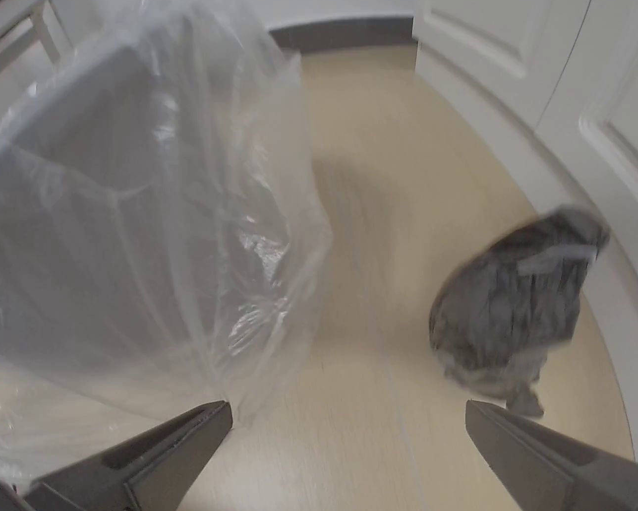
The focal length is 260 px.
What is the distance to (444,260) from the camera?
0.875 ft

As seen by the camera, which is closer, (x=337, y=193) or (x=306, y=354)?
(x=306, y=354)

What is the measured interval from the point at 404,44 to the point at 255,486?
991 millimetres

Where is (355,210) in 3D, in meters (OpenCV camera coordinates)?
(0.045, -0.057, 0.319)

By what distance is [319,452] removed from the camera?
18.6 cm

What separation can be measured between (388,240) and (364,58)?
1.920 feet

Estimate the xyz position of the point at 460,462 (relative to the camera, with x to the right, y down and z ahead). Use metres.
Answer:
(0.122, 0.180, 0.161)

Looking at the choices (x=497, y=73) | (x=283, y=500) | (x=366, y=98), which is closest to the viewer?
(x=283, y=500)

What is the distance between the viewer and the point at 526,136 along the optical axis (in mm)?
256

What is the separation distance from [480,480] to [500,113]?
17.74 inches

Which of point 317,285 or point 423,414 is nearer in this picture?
point 423,414

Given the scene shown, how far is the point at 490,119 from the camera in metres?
0.323

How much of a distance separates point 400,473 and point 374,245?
9.15 inches

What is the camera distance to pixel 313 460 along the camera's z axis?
18.3 centimetres

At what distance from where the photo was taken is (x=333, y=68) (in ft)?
1.855

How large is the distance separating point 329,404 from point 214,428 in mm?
162

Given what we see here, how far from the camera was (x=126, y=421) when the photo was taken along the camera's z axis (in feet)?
0.706

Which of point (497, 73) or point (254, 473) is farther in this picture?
point (497, 73)

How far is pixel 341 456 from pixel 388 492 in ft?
0.174

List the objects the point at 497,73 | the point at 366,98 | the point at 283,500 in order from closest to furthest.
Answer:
the point at 283,500 < the point at 497,73 < the point at 366,98

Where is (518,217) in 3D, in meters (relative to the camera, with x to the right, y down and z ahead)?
(0.262, -0.056, 0.281)

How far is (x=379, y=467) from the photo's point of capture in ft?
0.564

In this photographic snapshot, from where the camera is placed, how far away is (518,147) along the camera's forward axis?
0.921ft
